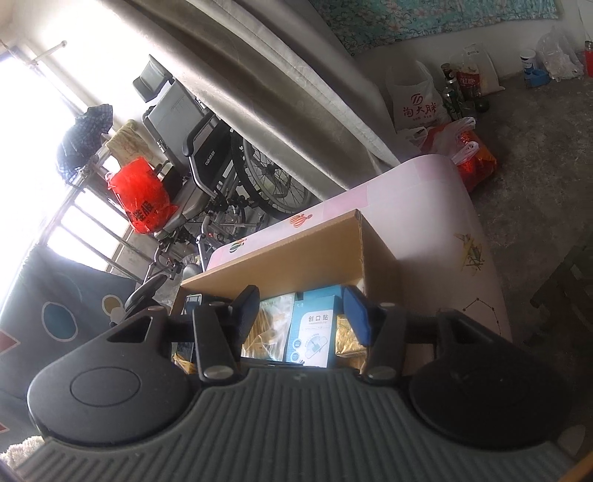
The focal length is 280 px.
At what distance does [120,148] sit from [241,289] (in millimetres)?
1681

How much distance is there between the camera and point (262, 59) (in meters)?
0.647

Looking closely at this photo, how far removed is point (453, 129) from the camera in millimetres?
895

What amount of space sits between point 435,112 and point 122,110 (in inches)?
77.19

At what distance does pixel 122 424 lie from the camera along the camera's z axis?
0.035 meters

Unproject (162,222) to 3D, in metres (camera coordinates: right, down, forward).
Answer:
(-0.597, -0.025, 1.106)

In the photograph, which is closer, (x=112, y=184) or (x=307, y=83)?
(x=307, y=83)

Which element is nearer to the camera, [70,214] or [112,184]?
[112,184]

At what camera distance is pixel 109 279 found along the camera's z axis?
1.268 meters

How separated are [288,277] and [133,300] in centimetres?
81.6

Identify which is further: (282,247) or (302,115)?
(302,115)

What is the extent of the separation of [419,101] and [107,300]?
184.2cm

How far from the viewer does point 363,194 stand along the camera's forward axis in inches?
19.42

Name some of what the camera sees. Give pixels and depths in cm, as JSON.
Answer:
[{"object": "pink table", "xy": [426, 208], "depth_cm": 37.6}, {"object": "wheelchair", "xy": [208, 159], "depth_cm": 105.7}, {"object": "red bag", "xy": [143, 200], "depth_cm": 107.4}]

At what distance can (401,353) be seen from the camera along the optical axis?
6.4cm

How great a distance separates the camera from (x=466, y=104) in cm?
106.6

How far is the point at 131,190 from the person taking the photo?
1.045m

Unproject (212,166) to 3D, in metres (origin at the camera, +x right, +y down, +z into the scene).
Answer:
(-0.354, -0.247, 1.063)
